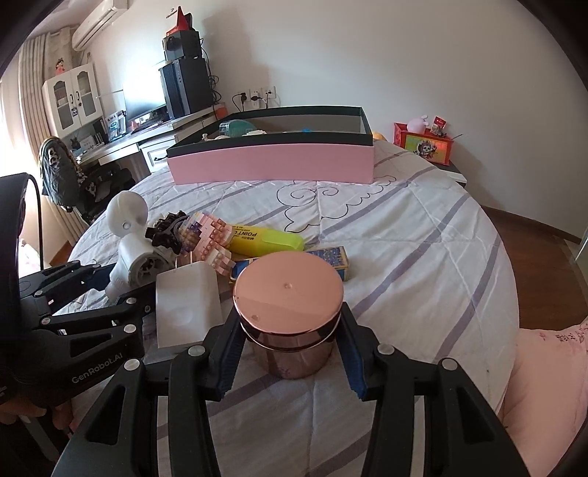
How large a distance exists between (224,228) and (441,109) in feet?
4.987

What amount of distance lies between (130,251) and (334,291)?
0.429ft

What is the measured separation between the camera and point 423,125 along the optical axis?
95.0cm

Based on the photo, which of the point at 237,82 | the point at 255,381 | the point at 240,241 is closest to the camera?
the point at 255,381

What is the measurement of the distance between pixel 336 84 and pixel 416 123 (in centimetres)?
51.9

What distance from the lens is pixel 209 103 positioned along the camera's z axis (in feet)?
3.850

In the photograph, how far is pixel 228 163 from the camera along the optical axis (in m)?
0.269

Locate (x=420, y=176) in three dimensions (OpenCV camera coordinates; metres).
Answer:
(0.170, -0.098, 0.248)

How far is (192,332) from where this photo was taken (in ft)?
0.358

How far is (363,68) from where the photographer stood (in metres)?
0.937

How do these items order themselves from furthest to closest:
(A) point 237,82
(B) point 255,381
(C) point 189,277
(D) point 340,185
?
(A) point 237,82, (D) point 340,185, (C) point 189,277, (B) point 255,381

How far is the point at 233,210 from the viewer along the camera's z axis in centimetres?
22.9

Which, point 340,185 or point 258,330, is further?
point 340,185

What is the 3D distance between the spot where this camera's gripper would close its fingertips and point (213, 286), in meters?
0.050

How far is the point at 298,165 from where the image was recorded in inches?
9.95

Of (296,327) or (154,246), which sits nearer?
(296,327)

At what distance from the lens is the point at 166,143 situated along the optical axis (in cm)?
97.0

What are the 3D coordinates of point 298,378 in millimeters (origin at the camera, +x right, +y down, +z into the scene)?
(4, 66, 104)

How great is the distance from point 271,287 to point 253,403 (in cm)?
6.4

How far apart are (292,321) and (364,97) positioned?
1.437m

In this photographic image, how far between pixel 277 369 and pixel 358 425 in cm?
5.0

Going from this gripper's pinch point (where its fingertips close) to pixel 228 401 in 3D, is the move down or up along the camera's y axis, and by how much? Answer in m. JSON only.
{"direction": "down", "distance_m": 0.042}

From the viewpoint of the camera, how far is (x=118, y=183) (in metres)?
1.388

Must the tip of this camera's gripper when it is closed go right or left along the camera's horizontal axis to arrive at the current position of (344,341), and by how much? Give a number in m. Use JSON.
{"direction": "right", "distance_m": 0.022}

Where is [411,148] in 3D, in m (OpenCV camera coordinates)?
(0.665, -0.568, 1.025)

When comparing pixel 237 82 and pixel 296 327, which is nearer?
pixel 296 327

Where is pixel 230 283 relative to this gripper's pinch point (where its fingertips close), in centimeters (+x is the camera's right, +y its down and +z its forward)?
(-4.2, -1.4, 2.3)
